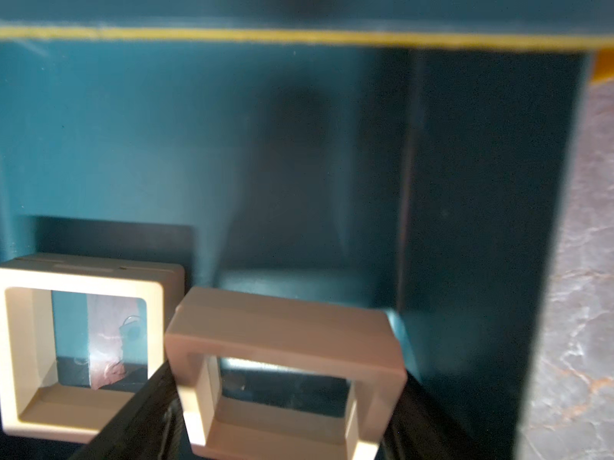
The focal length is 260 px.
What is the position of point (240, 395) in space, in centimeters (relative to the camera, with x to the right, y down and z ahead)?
(-3.2, 7.3, 12.1)

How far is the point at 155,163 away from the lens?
101mm

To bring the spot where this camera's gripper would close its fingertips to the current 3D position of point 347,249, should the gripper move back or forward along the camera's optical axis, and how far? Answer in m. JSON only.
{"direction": "forward", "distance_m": 0.018}

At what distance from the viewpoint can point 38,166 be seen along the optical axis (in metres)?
0.095

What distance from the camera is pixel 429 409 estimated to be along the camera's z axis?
2.90 inches

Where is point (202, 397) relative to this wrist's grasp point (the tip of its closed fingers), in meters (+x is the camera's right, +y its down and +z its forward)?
(-0.026, 0.006, -0.007)

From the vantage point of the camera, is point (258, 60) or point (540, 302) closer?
point (540, 302)

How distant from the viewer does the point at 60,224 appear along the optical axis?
0.100 meters

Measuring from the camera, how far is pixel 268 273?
11.2cm

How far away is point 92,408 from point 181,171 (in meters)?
0.107

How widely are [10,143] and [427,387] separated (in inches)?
7.39

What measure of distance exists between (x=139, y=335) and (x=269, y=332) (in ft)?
0.262

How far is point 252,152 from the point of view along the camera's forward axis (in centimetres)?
10.3

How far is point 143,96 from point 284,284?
0.305 ft

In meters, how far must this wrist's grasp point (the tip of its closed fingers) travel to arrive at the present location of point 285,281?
0.033

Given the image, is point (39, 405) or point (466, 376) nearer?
point (466, 376)

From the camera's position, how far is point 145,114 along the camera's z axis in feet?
0.318

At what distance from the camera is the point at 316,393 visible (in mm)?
123

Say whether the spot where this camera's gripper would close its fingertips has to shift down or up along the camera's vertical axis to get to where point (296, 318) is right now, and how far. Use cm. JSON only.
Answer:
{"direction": "up", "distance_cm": 2.3}

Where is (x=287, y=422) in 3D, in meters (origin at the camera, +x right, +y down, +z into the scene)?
(-0.009, 0.076, 0.110)

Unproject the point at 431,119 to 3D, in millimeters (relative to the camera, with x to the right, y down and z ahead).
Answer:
(43, -37, 97)

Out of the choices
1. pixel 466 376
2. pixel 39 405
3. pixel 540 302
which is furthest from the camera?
pixel 39 405

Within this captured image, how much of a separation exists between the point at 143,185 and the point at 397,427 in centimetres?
12.4

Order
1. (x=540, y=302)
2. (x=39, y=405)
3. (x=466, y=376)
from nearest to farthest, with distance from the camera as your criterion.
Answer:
1. (x=540, y=302)
2. (x=466, y=376)
3. (x=39, y=405)

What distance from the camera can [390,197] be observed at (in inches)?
4.36
